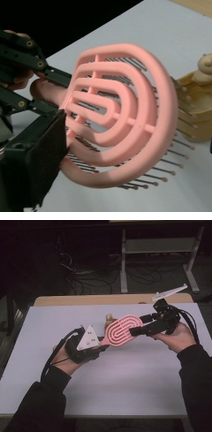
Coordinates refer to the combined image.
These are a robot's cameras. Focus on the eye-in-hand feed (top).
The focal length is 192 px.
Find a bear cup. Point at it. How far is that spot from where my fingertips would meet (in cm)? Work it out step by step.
Where the fingertips would meet: pixel (134, 121), depth: about 11.2 cm
Bear cup: pixel (206, 103), depth: about 27.7 cm
Forward = object depth - fingertip depth = 27.7 - 11.2 = 16.5 cm
Right of the fingertips: about 11.7 cm
Down from the fingertips: about -1.3 cm
Distance = sqrt(forward^2 + right^2 + down^2) = sqrt(16.5^2 + 11.7^2 + (-1.3)^2) = 20.3 cm
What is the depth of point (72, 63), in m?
0.489
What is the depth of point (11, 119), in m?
0.436
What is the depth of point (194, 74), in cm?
24.9
